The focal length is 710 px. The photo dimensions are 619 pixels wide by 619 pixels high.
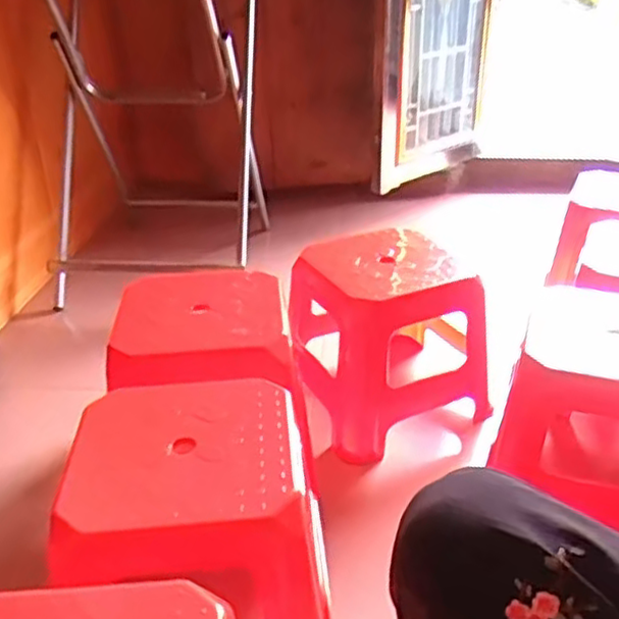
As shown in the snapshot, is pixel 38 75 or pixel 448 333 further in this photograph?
pixel 38 75

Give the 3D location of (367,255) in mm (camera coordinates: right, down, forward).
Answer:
(101, -94, 1233)

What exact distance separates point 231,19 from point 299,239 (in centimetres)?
78.1

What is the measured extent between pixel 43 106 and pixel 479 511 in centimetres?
155.6

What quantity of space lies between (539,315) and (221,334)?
50.7cm

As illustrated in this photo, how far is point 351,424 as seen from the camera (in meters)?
1.168

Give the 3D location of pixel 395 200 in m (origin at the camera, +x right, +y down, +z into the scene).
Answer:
(0.281, -0.358, 2.331)

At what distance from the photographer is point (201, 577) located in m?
0.693

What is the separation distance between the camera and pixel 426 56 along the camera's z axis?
2.082 meters

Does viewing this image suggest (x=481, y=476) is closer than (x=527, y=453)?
Yes

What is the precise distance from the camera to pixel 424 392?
1.188 meters

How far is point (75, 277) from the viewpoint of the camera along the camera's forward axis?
1647 mm

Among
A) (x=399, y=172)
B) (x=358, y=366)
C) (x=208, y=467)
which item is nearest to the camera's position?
(x=208, y=467)

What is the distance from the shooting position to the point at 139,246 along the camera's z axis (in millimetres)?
1815

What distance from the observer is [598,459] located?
1127 millimetres

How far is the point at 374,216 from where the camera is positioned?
2.418 meters

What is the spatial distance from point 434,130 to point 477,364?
1.214 meters

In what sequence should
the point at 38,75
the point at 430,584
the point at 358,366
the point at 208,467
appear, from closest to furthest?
the point at 430,584, the point at 208,467, the point at 358,366, the point at 38,75

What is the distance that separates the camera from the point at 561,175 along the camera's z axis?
228.3 centimetres

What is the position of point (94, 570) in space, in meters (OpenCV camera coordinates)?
(-0.200, 0.244, 0.670)

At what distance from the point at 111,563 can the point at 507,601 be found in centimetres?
42.0

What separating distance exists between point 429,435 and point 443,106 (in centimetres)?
126.8

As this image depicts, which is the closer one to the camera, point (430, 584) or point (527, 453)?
point (430, 584)
